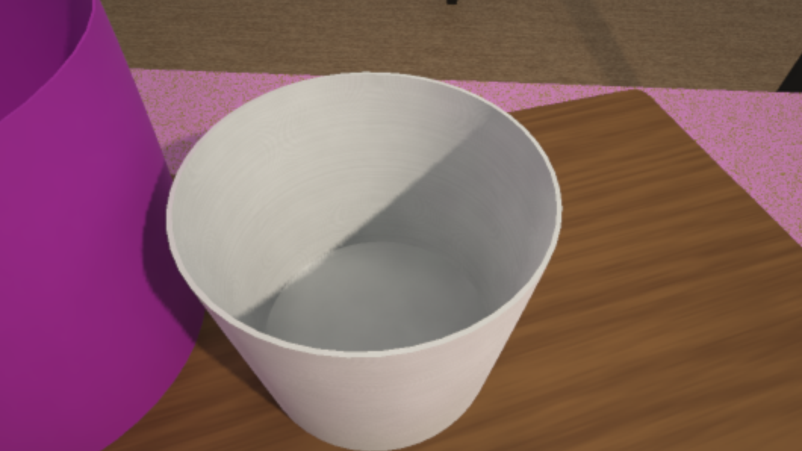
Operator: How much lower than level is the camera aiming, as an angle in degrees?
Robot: 49
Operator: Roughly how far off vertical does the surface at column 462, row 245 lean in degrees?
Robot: 5
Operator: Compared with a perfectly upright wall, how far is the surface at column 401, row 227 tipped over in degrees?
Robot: 5
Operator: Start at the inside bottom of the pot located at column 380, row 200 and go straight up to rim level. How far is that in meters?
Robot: 0.145
